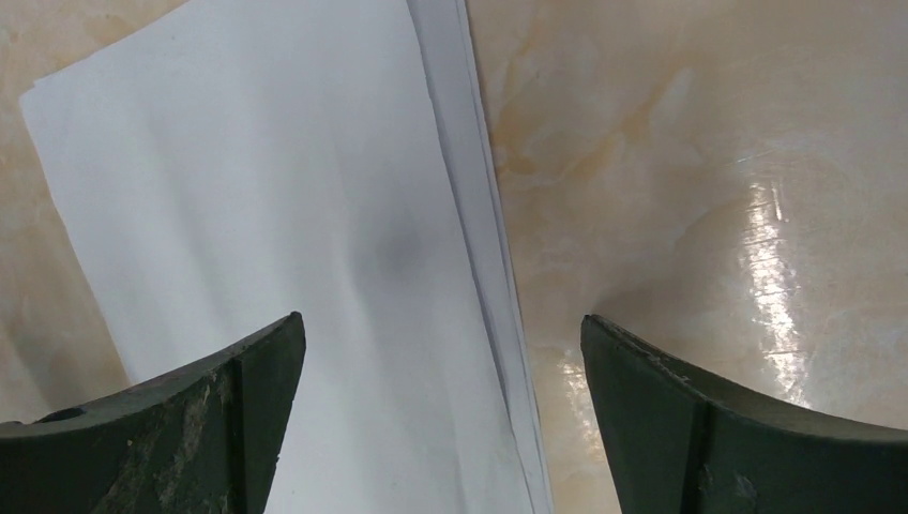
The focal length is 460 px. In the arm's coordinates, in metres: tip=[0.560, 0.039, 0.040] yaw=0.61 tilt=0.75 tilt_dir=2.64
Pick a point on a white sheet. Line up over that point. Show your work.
White sheet: pixel (235, 136)
Going straight down, the gripper lands at: (461, 308)
Gap right in the image ≈ -0.096 m
Gap up in the image ≈ 0.060 m
Image right, in the arm's axes = (cos(yaw), sin(yaw)) = (cos(0.61), sin(0.61)) = (0.820, 0.573)
Image up, in the arm's axes = (-sin(yaw), cos(yaw)) = (-0.573, 0.820)
Move = gap right × image right + gap up × image up = -0.096 × (0.820, 0.573) + 0.060 × (-0.573, 0.820) = (-0.113, -0.006) m
Target = tip + move = (0.560, 0.039) + (-0.113, -0.006) = (0.447, 0.033) m
Distance to move = √((-0.113)² + (-0.006)²) = 0.113 m
Lined up before moving (within 0.02 m)? 0.113 ≥ 0.02, so no
